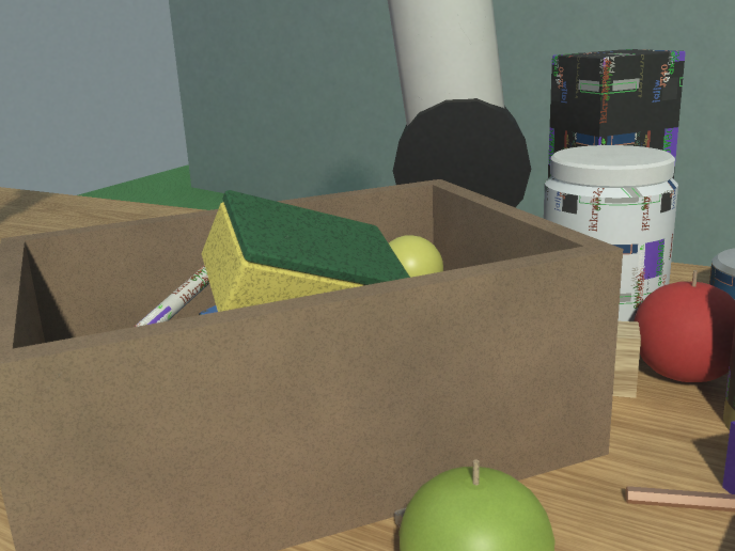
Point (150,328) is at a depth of 31.1 cm.
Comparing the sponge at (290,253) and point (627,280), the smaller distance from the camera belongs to the sponge at (290,253).
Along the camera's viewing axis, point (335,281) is 35.9 cm out.
